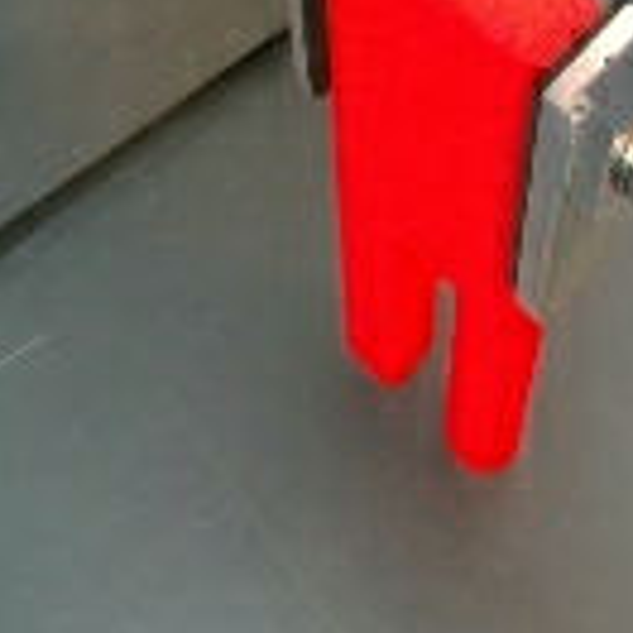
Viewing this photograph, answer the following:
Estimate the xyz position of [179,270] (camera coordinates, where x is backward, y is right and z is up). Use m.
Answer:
(-0.229, -0.040, 0.010)

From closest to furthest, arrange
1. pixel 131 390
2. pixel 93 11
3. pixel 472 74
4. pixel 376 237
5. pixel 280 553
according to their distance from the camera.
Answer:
pixel 472 74 → pixel 376 237 → pixel 280 553 → pixel 131 390 → pixel 93 11

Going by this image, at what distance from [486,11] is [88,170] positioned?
16.7 cm

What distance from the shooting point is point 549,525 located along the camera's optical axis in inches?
7.22

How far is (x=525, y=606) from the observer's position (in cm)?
17.5

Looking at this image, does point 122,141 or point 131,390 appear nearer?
point 131,390

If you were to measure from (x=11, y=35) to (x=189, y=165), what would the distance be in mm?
58

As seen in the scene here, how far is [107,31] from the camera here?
239 millimetres

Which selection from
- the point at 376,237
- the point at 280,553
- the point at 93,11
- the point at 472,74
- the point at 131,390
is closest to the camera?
the point at 472,74

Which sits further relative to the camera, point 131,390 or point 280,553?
point 131,390

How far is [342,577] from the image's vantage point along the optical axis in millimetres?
182

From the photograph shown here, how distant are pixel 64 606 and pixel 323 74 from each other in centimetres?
11.3

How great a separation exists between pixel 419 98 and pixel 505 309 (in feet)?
0.12

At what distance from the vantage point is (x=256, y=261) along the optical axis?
0.750ft

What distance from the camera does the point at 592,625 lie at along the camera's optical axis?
171 mm

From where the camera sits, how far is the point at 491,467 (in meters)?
0.19

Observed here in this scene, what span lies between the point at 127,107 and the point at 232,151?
3.4 cm

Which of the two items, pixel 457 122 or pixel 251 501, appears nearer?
pixel 457 122

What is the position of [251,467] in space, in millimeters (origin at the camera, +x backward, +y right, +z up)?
(-198, -16, -29)

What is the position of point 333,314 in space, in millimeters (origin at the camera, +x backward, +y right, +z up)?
(-218, 5, 1)

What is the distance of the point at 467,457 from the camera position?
189 mm

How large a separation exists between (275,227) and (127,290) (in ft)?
0.15

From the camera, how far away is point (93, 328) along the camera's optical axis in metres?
0.22
